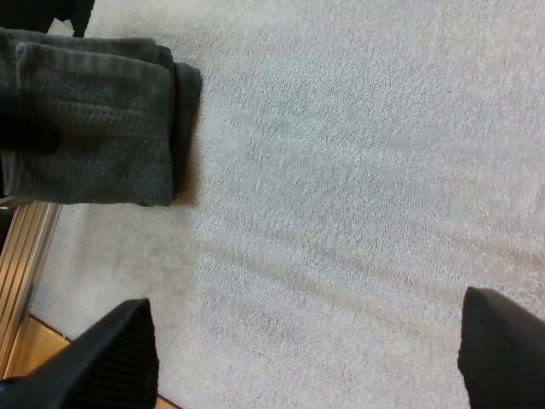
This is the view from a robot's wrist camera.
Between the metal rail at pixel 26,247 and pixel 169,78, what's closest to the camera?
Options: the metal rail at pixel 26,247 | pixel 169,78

pixel 169,78

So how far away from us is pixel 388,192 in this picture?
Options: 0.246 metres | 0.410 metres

0.410 metres

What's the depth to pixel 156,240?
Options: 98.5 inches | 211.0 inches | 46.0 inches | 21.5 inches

21.5 inches

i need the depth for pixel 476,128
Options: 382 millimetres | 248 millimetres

382 millimetres

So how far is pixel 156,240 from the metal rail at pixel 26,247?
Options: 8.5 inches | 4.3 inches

8.5 inches

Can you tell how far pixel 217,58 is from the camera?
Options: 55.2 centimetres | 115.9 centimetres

55.2 centimetres

